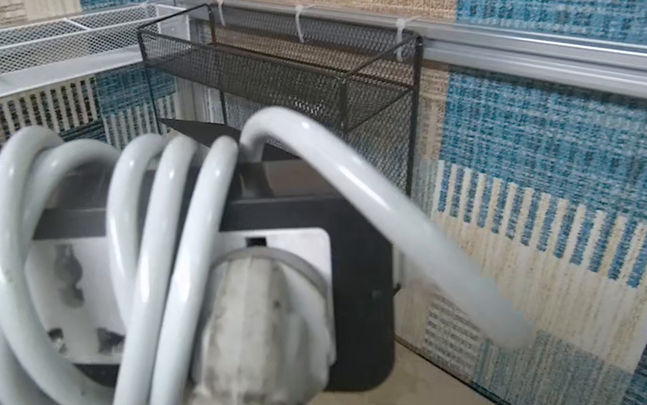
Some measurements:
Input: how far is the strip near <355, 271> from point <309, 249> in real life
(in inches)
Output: 0.5 inches.
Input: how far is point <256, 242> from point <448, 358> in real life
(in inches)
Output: 23.0 inches.
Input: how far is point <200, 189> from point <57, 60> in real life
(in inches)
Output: 22.7 inches.
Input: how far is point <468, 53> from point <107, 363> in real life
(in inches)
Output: 16.1 inches.
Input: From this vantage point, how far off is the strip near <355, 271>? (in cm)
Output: 11.9 centimeters.
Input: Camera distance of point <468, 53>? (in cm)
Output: 44.7 centimeters.
